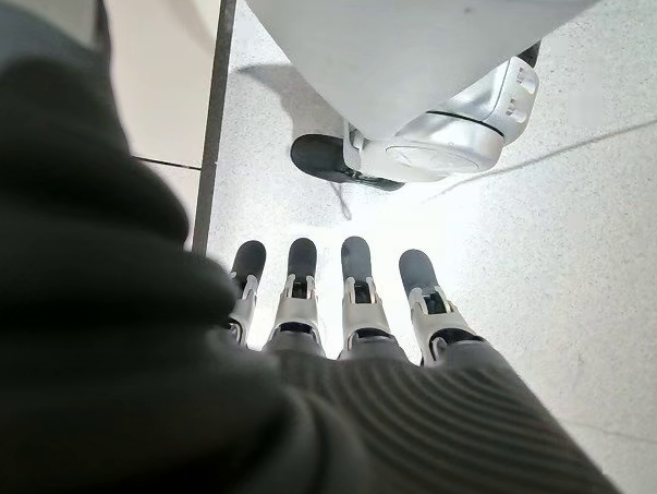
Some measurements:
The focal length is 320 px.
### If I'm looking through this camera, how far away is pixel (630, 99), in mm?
480mm

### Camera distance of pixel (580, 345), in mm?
531mm

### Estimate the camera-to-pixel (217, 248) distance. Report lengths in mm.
563mm

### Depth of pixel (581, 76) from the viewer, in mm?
484mm

